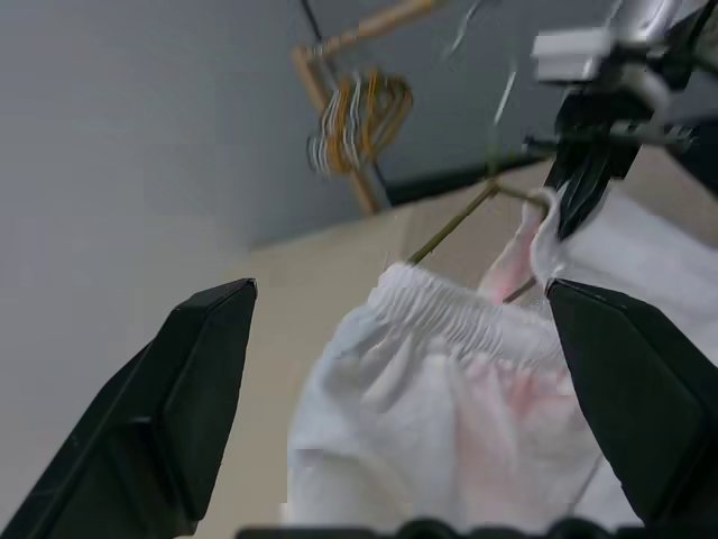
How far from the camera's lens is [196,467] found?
0.230 ft

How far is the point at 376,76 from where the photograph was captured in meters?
0.781

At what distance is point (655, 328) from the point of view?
7.5 cm

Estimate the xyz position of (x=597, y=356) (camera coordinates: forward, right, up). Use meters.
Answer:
(0.087, 0.048, -0.018)

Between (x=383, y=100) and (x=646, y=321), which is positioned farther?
(x=383, y=100)

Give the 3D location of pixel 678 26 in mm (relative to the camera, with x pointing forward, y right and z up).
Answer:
(283, 208, 158)

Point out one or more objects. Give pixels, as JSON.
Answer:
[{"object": "waistband", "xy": [459, 321]}]

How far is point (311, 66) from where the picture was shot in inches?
31.31

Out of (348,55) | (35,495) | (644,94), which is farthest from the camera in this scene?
(348,55)

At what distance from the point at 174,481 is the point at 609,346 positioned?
0.080 m

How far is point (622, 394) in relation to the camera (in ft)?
0.258

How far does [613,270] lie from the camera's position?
1.033 feet

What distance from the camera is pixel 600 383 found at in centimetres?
8.6

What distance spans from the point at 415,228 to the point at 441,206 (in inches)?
2.68

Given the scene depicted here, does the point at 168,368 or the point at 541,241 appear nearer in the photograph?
the point at 168,368

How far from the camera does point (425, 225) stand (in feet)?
2.419

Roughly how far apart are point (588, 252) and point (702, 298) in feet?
0.282

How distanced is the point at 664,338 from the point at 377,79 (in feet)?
2.616
